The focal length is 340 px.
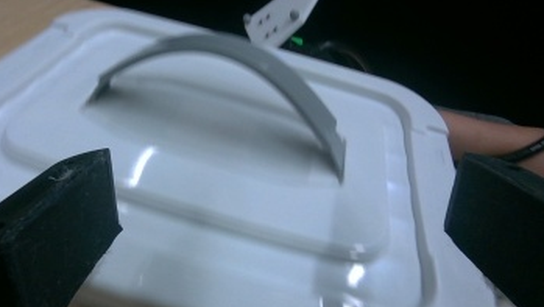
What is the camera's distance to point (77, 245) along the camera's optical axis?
67 millimetres

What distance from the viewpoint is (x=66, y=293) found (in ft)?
0.211

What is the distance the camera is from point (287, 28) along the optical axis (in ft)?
0.817

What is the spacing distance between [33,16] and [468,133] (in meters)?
0.545

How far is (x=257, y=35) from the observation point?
0.863 feet

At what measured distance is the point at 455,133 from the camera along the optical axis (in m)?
0.337

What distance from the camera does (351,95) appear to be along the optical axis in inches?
9.16

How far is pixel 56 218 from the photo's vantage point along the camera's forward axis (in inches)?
2.38

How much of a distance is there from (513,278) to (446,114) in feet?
1.001

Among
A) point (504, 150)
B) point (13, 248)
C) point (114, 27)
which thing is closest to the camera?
point (13, 248)

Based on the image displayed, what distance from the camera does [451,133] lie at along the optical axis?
13.27 inches

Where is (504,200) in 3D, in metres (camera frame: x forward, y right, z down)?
(0.073, 0.048, 0.010)

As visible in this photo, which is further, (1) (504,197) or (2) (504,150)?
(2) (504,150)

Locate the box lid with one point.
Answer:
(231, 190)

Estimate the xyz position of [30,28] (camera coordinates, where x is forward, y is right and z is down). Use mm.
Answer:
(411, -310, -161)

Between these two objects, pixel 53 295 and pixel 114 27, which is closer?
pixel 53 295

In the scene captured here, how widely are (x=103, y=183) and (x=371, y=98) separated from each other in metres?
0.194

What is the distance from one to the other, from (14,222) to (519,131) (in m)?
0.407
